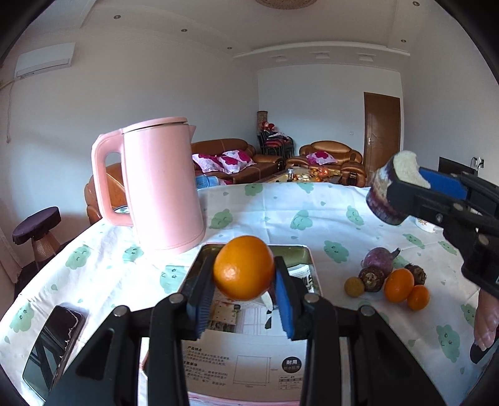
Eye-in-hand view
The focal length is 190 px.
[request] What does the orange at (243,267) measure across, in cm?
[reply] Roughly 3.4 cm
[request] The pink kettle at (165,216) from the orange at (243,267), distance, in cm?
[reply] Roughly 23.8 cm
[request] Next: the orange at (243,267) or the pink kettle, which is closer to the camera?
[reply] The orange
